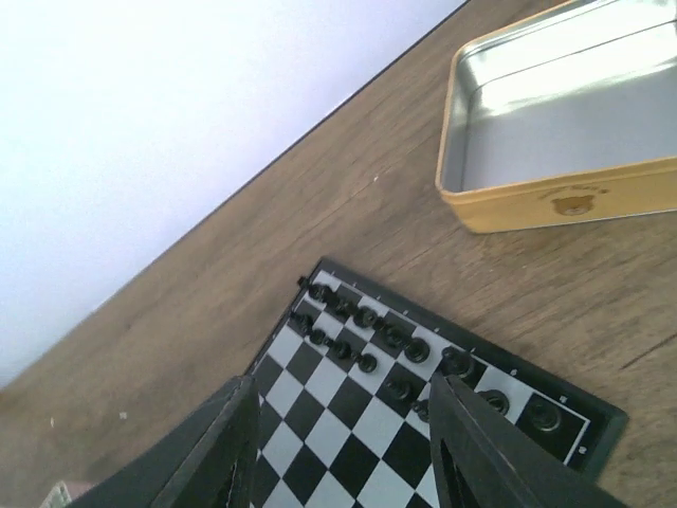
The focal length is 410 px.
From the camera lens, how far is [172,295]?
0.584 m

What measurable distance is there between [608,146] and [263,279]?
36.1 centimetres

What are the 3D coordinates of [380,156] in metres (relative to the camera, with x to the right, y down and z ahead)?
(0.050, -0.113, 0.475)

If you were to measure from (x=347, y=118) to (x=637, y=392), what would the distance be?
44.0 centimetres

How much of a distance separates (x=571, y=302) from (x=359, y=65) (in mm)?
441

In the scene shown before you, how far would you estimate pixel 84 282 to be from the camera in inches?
27.23

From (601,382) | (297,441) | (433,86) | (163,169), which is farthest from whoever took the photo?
(163,169)

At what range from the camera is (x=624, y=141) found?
0.322 m

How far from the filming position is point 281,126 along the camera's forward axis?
0.608 meters

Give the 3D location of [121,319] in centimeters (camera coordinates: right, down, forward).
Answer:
(-33.5, 10.1, 63.8)

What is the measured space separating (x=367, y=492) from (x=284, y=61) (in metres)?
0.505

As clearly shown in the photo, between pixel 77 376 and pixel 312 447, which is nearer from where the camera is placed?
pixel 312 447

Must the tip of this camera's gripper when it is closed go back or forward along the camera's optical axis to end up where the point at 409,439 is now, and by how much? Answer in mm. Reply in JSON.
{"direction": "forward", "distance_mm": 188}

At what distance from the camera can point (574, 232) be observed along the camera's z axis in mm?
306

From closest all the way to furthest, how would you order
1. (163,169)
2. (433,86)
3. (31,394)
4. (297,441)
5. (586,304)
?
(586,304)
(297,441)
(433,86)
(163,169)
(31,394)

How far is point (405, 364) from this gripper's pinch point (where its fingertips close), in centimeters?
22.9

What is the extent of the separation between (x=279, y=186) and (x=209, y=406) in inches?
19.88

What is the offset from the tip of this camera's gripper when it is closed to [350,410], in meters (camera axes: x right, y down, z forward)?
(0.009, 0.087, 0.226)

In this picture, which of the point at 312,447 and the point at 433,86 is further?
the point at 433,86

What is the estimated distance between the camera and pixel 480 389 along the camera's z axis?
0.274 metres

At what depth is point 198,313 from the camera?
52.8 cm

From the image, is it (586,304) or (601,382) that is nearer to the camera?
(601,382)

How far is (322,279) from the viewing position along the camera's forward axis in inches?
16.02

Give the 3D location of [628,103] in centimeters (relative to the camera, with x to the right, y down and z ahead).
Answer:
(24.1, -12.4, 33.7)

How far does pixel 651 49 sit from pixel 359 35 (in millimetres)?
337

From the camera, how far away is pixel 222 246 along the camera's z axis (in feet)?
1.880

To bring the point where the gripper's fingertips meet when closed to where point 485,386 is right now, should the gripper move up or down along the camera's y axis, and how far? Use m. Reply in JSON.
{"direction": "down", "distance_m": 0.054}
